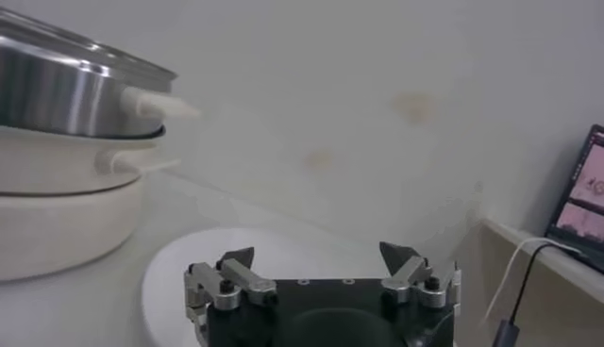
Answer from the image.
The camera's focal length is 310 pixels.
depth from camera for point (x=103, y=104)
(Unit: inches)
10.7
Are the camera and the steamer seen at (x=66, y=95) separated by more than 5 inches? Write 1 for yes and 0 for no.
1
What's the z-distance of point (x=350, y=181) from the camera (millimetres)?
691
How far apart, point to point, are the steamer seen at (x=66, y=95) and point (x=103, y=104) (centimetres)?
2.8
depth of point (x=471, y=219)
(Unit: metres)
0.708
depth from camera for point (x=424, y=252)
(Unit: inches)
28.6
